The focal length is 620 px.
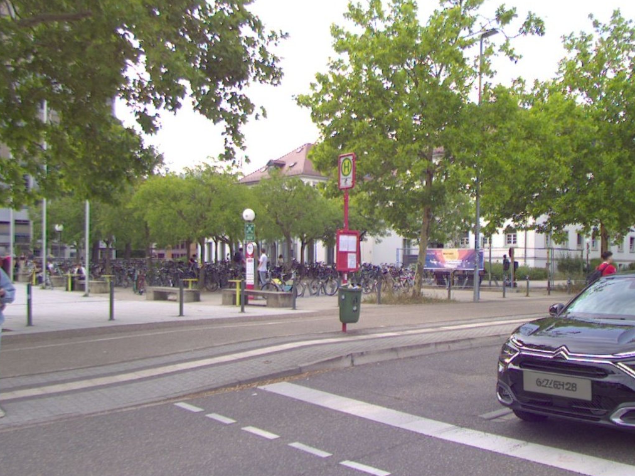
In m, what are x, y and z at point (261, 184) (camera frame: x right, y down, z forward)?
(-2.82, -2.63, 32.24)

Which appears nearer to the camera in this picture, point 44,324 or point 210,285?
point 44,324

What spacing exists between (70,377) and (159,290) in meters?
15.3

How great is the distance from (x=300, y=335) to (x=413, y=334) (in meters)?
2.07

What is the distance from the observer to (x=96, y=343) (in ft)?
33.6

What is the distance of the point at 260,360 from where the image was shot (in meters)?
8.96

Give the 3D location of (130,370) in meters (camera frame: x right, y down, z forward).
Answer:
(-2.54, 1.74, 8.55)

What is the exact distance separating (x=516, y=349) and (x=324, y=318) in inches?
323

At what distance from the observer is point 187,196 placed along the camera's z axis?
29514 millimetres

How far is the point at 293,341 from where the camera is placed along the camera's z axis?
1026 cm

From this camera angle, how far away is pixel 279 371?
8393 mm

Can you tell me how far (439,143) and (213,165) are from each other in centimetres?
1357

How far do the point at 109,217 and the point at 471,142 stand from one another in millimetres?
21410

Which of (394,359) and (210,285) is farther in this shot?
(210,285)

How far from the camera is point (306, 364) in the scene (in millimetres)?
8715

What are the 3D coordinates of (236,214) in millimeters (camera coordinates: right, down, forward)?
(-3599, -1015, 28352)

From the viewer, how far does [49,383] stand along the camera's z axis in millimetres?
7880

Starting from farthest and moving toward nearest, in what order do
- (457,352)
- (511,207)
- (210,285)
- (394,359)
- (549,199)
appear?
(210,285) → (511,207) → (549,199) → (457,352) → (394,359)

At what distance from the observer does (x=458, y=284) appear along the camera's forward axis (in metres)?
30.1

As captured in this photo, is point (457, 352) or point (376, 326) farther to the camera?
point (376, 326)

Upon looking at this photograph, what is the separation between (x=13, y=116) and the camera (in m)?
14.0

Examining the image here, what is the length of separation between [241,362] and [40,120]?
891 centimetres

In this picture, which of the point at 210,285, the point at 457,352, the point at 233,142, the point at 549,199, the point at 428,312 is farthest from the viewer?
the point at 210,285
